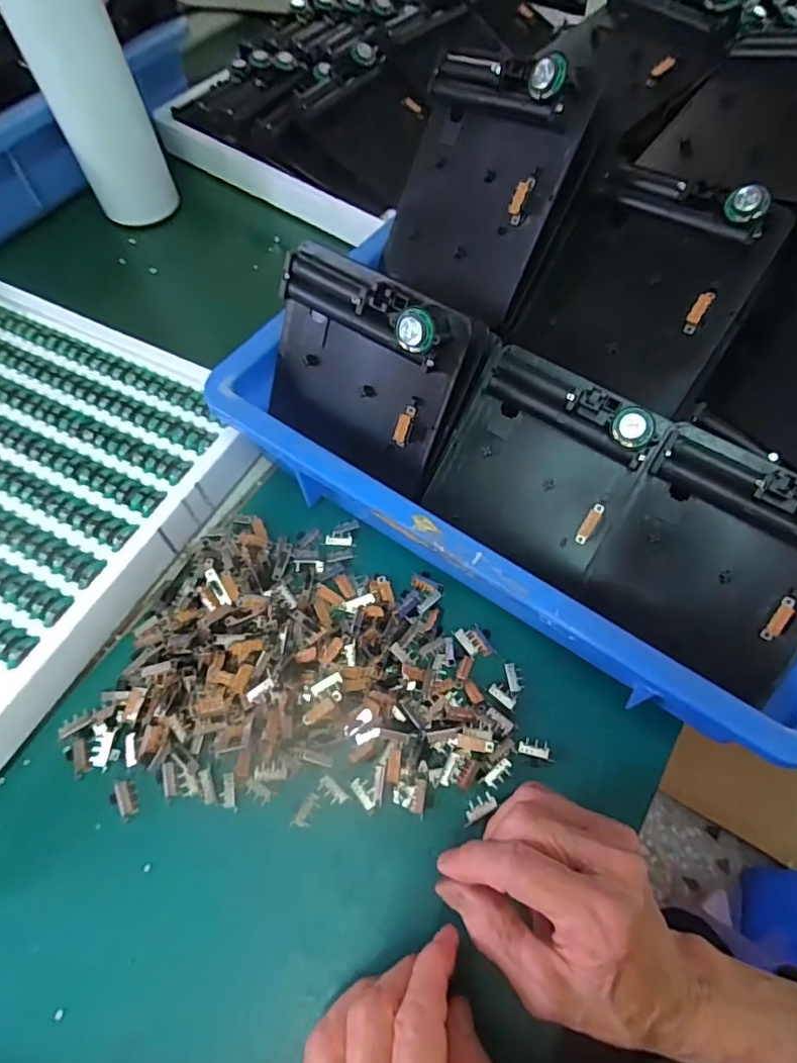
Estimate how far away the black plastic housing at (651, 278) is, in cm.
32.6
